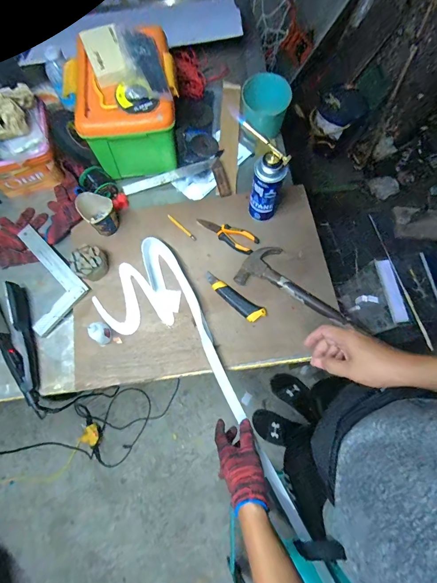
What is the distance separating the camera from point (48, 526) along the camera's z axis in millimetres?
1204

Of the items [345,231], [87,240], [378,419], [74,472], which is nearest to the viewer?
[378,419]

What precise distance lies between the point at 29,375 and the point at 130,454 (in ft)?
2.614

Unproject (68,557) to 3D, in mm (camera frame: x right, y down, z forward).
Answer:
(-586, 1034, 1207)

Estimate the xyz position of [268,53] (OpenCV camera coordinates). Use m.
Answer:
(0.253, -1.203, 1.570)

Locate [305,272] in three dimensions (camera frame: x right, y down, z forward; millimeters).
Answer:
(203, -45, 722)

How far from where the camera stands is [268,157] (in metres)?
0.601

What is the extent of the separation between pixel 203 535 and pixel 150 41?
160.6cm

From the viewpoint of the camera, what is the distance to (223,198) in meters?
0.788

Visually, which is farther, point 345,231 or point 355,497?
point 345,231

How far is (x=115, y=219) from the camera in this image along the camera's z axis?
2.368 feet

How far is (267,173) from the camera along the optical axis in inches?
24.17

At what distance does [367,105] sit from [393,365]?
144.9 cm

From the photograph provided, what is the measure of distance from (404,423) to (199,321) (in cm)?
42.0

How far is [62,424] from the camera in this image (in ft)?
4.196

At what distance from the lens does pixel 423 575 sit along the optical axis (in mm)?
242

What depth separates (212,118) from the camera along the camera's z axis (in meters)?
0.870

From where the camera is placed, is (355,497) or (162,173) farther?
(162,173)

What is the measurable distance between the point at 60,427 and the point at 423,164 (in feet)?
7.026

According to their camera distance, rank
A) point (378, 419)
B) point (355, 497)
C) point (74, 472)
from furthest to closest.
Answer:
point (74, 472)
point (378, 419)
point (355, 497)

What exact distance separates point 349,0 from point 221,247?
136.4 centimetres

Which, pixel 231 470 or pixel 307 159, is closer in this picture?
pixel 231 470

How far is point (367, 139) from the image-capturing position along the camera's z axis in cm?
149.4
